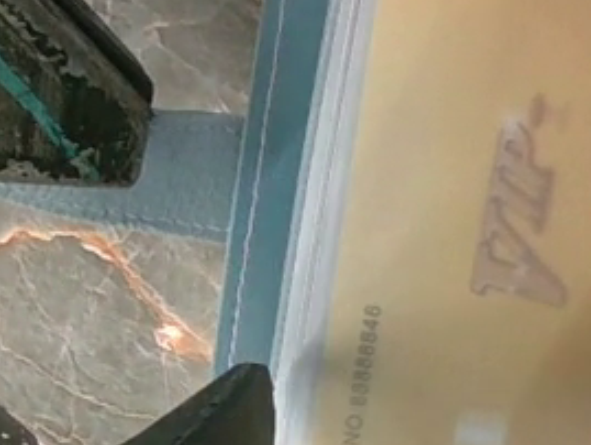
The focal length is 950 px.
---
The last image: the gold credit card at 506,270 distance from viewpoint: 0.151 meters.
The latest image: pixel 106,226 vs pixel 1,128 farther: Pixel 106,226.
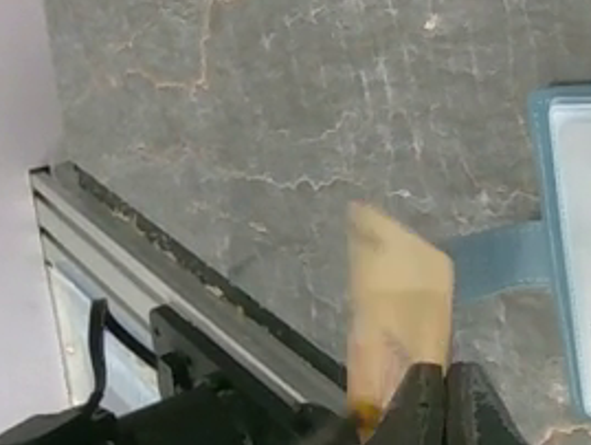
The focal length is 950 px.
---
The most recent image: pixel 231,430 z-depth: 0.483 meters.
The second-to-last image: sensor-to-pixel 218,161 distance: 0.197 meters.
